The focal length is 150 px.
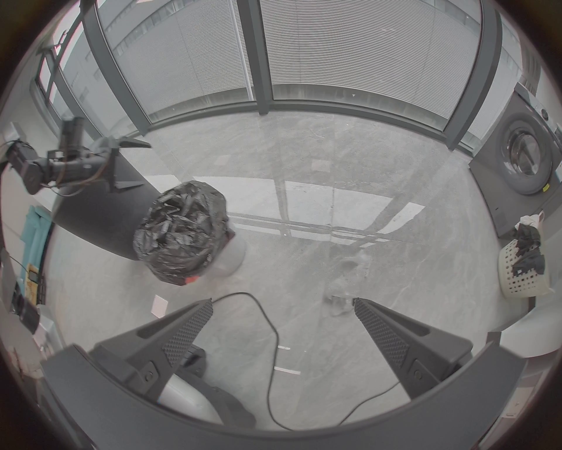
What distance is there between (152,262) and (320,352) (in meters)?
0.487

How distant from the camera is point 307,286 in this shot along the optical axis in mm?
449

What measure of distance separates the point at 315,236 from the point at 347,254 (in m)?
0.125

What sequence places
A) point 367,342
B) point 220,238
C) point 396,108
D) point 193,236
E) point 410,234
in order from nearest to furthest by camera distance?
point 193,236 → point 220,238 → point 367,342 → point 410,234 → point 396,108

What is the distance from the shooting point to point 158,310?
0.440 m

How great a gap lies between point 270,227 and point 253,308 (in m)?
0.280

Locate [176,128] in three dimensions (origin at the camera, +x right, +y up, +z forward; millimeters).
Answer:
(-977, 904, 1098)

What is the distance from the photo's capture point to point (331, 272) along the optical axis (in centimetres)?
46.0

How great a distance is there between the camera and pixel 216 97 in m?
0.983

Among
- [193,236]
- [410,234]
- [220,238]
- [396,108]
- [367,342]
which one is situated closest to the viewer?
[193,236]

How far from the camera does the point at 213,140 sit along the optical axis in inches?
34.51

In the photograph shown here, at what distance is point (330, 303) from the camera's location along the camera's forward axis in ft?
1.373

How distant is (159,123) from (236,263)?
6.099 feet

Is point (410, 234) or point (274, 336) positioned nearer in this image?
point (274, 336)

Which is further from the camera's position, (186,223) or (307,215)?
(307,215)

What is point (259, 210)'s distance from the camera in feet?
1.931

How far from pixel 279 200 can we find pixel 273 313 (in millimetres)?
405

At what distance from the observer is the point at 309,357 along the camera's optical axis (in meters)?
0.353

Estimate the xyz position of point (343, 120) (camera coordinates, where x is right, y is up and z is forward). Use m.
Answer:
(0.422, 0.698, 0.846)

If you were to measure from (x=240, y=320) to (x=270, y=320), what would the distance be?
0.309 ft

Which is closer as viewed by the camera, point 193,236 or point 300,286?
point 193,236

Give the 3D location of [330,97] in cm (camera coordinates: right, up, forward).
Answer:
(35.8, 91.0, 86.0)

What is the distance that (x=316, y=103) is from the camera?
894 mm
